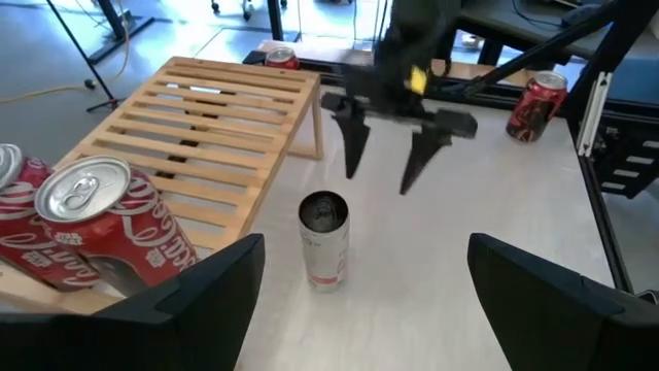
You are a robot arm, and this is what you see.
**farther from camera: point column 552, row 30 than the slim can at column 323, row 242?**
Yes.

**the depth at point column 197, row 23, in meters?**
2.706 meters.

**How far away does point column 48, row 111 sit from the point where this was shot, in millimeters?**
2013 millimeters.

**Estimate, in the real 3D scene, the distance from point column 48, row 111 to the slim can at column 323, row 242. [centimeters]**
244.9 centimeters.

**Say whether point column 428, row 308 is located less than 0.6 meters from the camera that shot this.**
Yes.

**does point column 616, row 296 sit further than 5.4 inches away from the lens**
No.

